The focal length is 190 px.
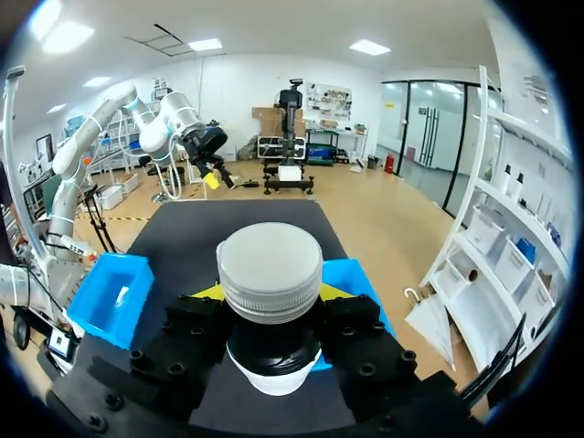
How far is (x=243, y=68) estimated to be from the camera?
10.118 feet

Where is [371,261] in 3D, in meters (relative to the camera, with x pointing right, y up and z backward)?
(0.731, -0.388, -1.644)

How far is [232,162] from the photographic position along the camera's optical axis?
3713mm

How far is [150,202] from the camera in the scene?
2.107m

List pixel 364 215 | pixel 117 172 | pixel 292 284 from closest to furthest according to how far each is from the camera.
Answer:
pixel 292 284 < pixel 364 215 < pixel 117 172

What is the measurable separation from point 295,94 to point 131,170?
3.718 metres

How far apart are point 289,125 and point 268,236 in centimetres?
253.6

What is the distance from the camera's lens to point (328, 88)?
3.626 meters

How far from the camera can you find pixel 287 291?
6.5 centimetres

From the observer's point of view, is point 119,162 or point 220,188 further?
point 119,162

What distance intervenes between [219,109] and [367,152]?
3.745m

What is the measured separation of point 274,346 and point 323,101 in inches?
183.81

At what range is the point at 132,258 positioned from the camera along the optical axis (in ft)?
1.129

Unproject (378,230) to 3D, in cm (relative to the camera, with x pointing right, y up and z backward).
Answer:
(99.2, -14.0, -205.3)

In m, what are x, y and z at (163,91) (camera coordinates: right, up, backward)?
(-2.457, 2.455, -2.496)

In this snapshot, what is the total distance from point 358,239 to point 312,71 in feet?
12.352

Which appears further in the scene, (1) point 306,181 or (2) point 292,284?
(1) point 306,181

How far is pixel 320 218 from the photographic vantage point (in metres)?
0.715

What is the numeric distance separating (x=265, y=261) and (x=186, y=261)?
485mm

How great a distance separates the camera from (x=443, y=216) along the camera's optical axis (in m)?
2.440

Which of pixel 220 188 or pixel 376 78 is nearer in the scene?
pixel 220 188

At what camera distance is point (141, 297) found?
30.6 cm

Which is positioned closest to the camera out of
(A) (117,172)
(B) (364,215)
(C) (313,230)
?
(C) (313,230)
